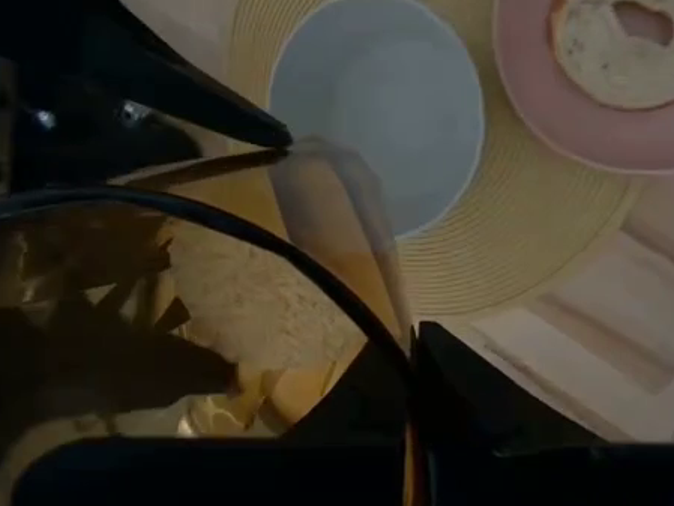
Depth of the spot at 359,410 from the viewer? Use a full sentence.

The camera is separated from the spot at 359,410 by 0.065 meters.

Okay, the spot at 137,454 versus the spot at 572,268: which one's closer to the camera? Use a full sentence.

Checking the spot at 137,454 against the spot at 572,268, the one with less depth is the spot at 137,454.

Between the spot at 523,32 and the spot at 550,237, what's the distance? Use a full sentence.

distance from the spot at 523,32 to the spot at 550,237 is roughly 0.147 meters

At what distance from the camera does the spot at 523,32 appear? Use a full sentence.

The depth of the spot at 523,32 is 0.326 meters.

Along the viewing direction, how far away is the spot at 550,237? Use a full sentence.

The spot at 550,237 is at a depth of 0.353 meters.

